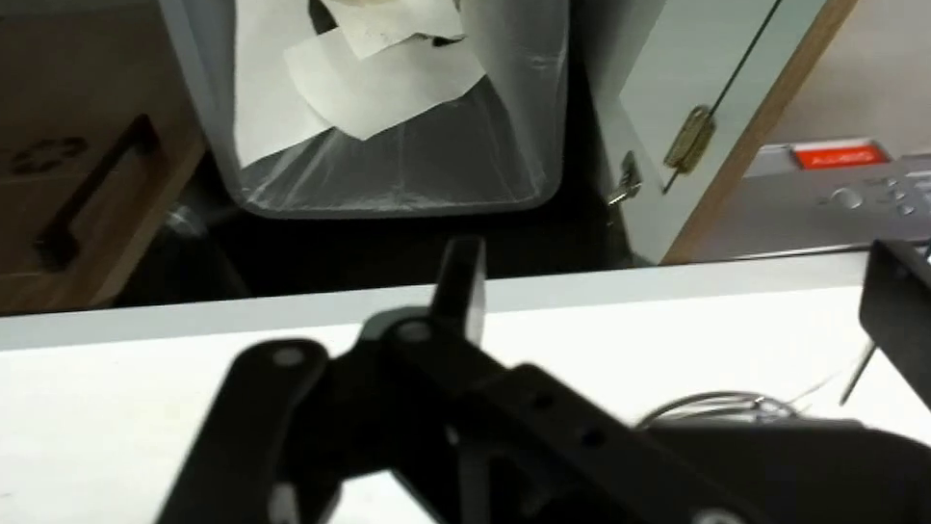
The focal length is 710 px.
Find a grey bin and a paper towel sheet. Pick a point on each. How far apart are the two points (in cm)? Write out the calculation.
Grey bin: pixel (468, 160), depth: about 86.7 cm
Paper towel sheet: pixel (279, 121), depth: about 83.9 cm
Offset across the image: about 22.6 cm
Depth offset = 86.7 - 83.9 = 2.8 cm
Straight-line distance = sqrt(offset across the image^2 + depth offset^2) = sqrt(22.6^2 + 2.8^2) = 22.8 cm
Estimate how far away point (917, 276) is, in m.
0.14
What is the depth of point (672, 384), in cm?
57.6
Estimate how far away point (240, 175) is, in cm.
80.0
